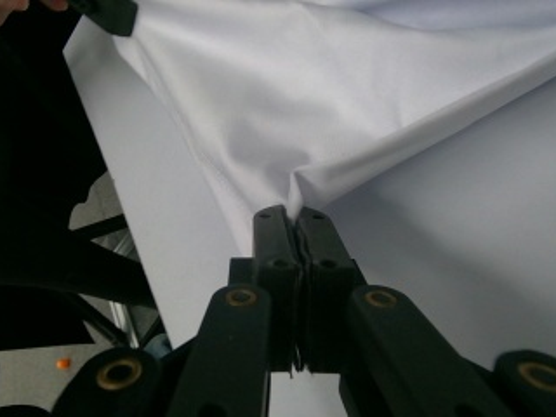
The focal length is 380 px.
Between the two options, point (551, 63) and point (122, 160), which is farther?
point (122, 160)

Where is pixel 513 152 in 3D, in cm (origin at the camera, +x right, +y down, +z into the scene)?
(6.2, -1.5, 10.5)

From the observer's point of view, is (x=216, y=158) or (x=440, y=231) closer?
(x=440, y=231)

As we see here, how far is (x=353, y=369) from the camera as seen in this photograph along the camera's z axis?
7.4 centimetres

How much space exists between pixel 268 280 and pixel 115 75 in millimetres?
241

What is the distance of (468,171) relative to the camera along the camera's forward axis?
111 mm

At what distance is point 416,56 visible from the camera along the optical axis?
115 mm

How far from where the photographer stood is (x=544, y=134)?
102 millimetres

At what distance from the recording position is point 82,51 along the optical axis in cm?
30.8

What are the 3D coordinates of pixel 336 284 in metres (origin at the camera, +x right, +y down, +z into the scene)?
(0.011, 0.015, 0.075)

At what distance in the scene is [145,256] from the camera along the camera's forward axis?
189mm

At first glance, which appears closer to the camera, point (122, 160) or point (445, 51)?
point (445, 51)

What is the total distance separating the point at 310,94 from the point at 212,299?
10.5 cm

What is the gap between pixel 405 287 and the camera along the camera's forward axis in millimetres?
114

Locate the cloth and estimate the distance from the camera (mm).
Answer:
[367, 112], 127 mm

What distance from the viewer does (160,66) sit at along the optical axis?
198 mm

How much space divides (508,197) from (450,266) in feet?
0.076

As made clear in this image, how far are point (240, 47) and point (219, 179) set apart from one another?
65mm
